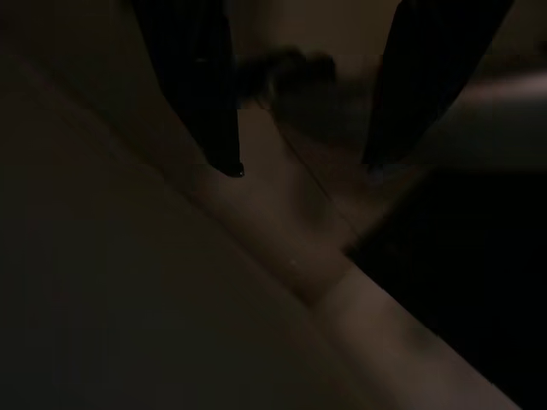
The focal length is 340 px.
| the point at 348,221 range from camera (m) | 0.85 |
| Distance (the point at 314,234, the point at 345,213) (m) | 0.10 |
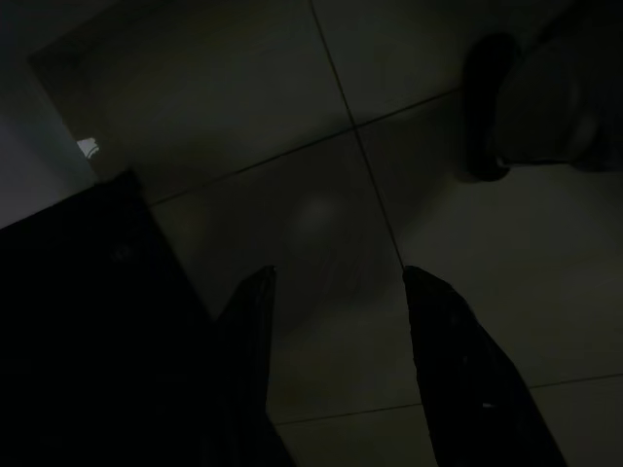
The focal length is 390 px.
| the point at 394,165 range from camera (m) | 0.56 |
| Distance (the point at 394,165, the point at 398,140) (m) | 0.04 |
